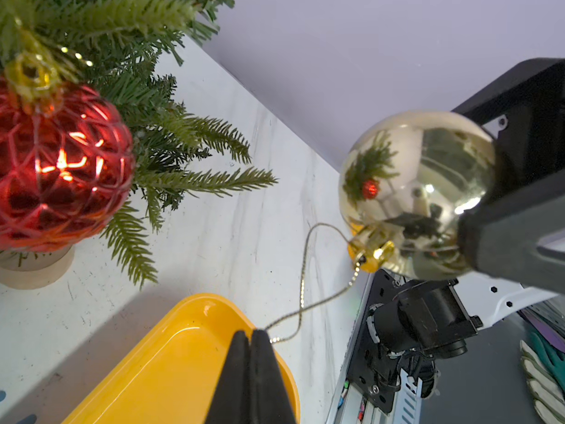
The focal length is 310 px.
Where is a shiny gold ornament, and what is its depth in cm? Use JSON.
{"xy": [427, 157], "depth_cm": 10.1}
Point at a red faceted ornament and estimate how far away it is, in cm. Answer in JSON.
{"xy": [30, 178], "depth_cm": 8.1}
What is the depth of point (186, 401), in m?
0.324
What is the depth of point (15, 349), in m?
0.288
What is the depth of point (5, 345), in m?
0.286
